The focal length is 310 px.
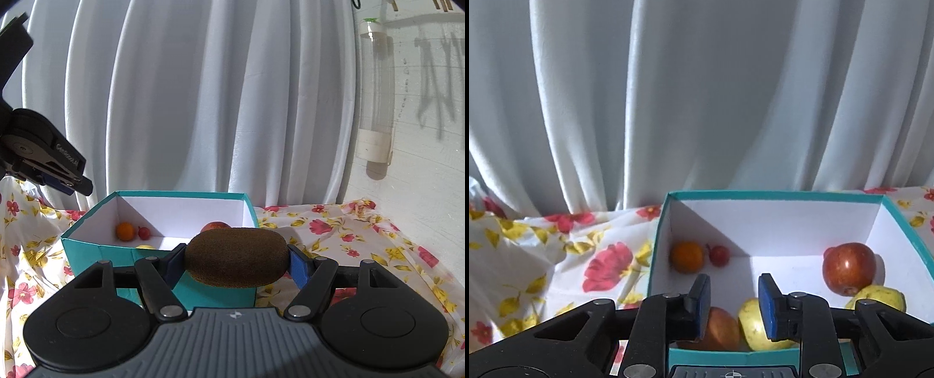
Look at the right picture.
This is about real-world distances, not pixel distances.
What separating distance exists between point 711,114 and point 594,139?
0.175 meters

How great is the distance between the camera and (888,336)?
2.57 inches

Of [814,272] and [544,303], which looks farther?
[814,272]

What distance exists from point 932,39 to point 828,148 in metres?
0.294

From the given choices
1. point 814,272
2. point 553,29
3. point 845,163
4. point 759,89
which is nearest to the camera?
point 553,29

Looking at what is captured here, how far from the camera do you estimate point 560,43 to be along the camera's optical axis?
33.2 centimetres

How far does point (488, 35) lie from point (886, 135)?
676 mm

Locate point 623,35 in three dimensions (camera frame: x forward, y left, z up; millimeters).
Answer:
(370, 105, 201)

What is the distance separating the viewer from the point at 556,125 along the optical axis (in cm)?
39.1

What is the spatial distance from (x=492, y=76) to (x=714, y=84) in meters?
0.336

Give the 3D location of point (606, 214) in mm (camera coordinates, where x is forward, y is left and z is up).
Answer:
(494, 155, -40)

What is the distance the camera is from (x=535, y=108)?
0.422 m

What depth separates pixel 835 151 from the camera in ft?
1.721

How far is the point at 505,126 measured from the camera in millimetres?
423

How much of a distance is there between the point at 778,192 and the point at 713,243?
0.114 m

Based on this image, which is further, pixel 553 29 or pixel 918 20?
pixel 918 20

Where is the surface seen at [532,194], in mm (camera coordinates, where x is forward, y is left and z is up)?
(491, 294, -6)

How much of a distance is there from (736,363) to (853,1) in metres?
0.497

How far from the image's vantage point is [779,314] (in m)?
0.098

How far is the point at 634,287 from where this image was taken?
1.266 ft

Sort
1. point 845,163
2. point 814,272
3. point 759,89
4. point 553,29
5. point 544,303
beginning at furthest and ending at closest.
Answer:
point 845,163
point 759,89
point 814,272
point 544,303
point 553,29

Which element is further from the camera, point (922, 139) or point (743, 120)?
point (922, 139)

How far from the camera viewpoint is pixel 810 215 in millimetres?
388
